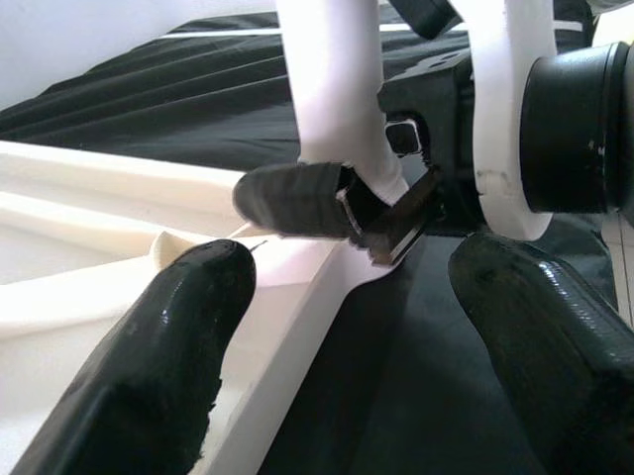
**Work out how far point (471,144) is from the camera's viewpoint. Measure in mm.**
about 108mm

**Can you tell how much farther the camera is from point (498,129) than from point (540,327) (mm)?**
about 36mm

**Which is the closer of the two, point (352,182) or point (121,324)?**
point (121,324)

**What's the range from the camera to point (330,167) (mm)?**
about 117mm

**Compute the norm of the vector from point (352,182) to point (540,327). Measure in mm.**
about 62mm

